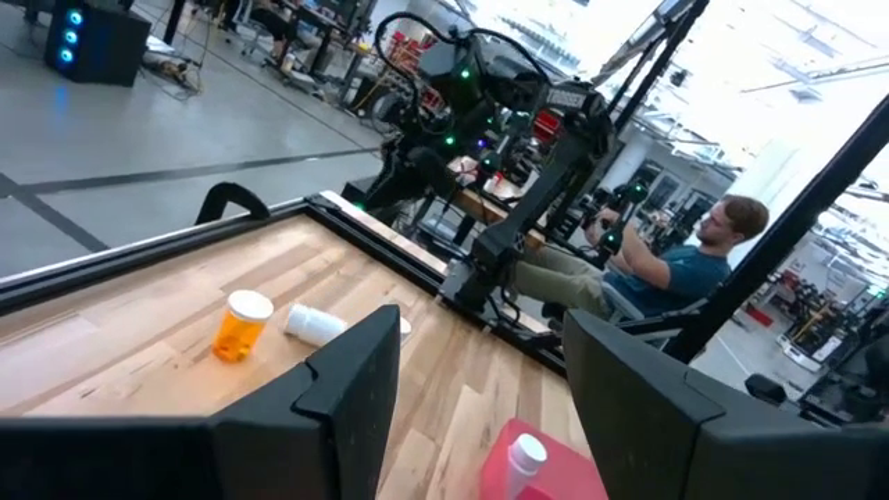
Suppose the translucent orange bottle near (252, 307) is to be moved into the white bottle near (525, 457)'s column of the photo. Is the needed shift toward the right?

Yes

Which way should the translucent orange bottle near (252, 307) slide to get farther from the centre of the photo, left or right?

Left

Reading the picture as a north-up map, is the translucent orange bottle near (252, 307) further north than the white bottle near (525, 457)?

Yes

